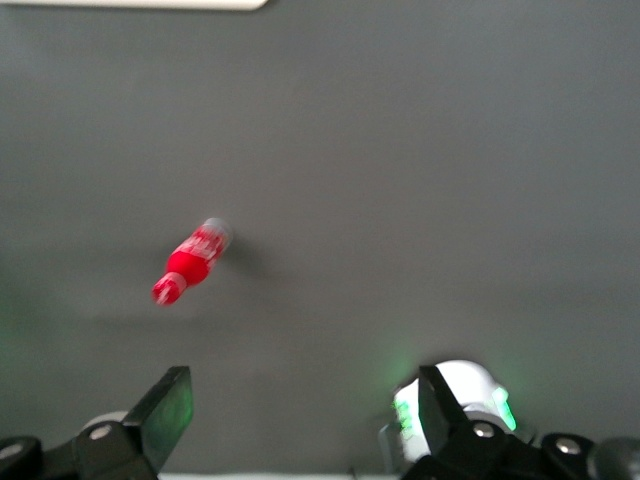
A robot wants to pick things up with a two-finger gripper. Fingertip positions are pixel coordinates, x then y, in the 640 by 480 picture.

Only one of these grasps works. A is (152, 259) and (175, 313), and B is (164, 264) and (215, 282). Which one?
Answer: A

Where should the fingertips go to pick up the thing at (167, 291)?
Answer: [[164, 264], [180, 305]]

